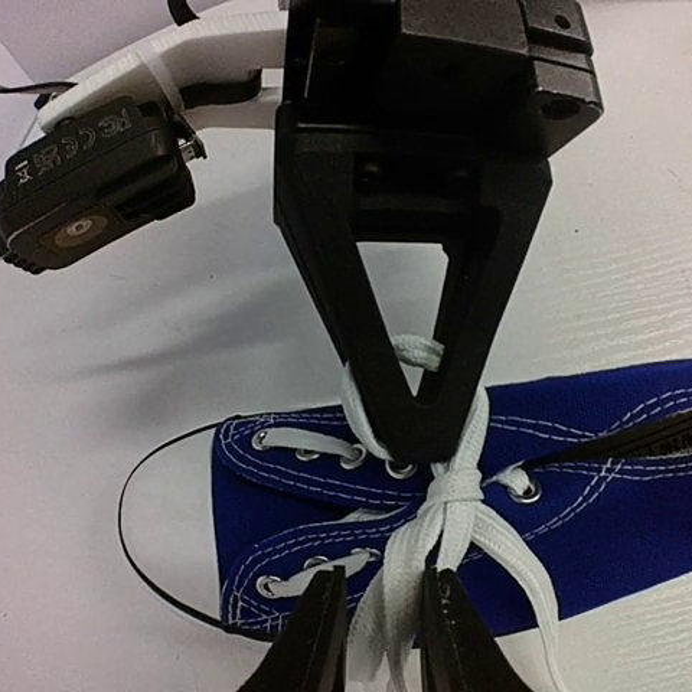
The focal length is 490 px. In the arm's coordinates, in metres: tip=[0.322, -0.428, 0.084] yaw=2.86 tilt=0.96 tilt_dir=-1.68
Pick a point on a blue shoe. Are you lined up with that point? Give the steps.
Blue shoe: pixel (659, 467)
Going straight down, the gripper lands at: (398, 585)
Gap right in the picture ~ 0.069 m
Gap up in the picture ~ 0.026 m
Picture right, in the arm's axes = (cos(yaw), sin(yaw)) = (cos(2.86), sin(2.86)) = (-0.961, 0.278)
Picture up, in the arm's axes = (-sin(yaw), cos(yaw)) = (-0.278, -0.961)
Move = gap right * picture right + gap up * picture up = 0.069 * (-0.961, 0.278) + 0.026 * (-0.278, -0.961) = (-0.074, -0.006) m
Goal = tip + move = (0.322, -0.428) + (-0.074, -0.006) = (0.248, -0.434) m
Length of the move = sqrt((-0.074)**2 + (-0.006)**2) = 0.074 m
Lined up (within 0.02 m)? 0.074 >= 0.02, so no
